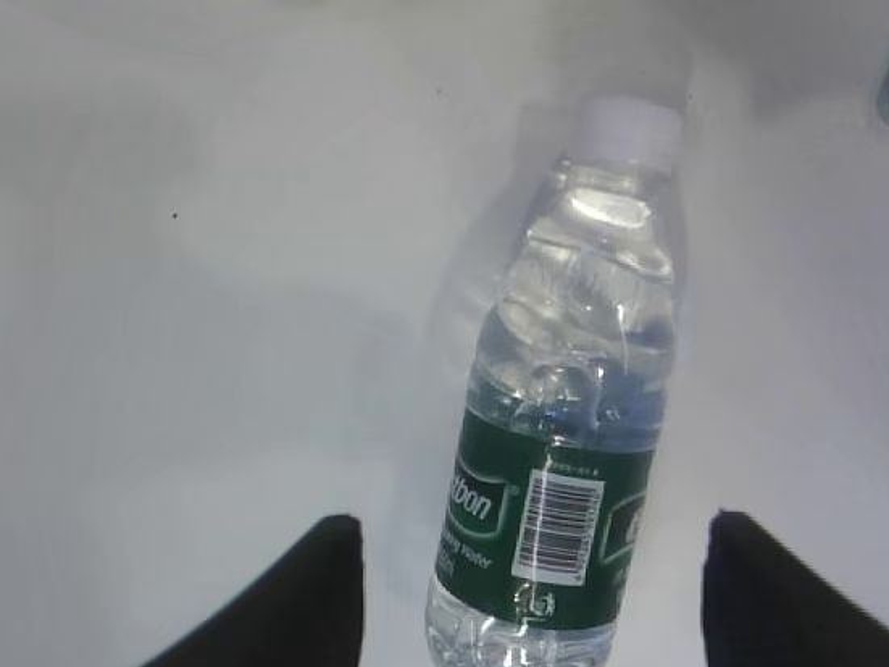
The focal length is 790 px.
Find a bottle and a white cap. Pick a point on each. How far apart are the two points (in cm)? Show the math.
Bottle: pixel (575, 346), depth ≈ 22.0 cm
White cap: pixel (621, 130), depth ≈ 21.8 cm
Offset across the image ≈ 6.0 cm
Depth offset = 22.0 - 21.8 = 0.2 cm
Straight-line distance = sqrt(offset across the image^2 + depth offset^2) = sqrt(6.0^2 + 0.2^2) = 6.0 cm
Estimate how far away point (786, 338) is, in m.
0.259
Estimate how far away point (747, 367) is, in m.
0.263
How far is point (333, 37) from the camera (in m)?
0.272
